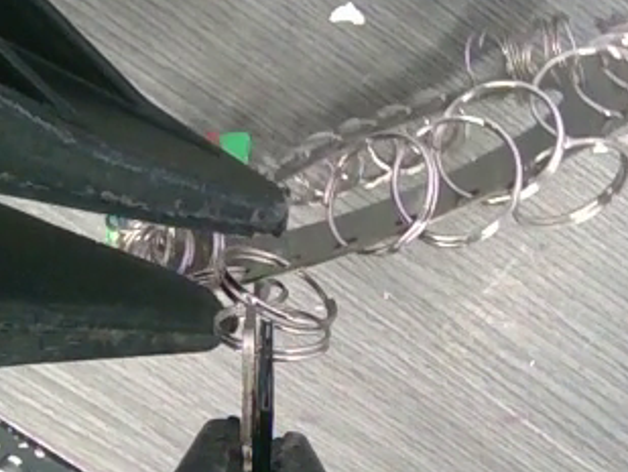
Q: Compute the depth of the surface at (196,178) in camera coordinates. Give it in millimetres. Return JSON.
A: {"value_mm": 128}
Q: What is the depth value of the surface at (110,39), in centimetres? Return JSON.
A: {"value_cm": 29.0}
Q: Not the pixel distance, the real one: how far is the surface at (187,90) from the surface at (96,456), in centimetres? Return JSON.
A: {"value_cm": 14.0}
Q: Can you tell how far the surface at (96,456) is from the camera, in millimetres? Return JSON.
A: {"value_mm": 324}
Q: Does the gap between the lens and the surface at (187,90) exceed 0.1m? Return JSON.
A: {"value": true}
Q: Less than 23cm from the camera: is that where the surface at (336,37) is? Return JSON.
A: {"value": false}
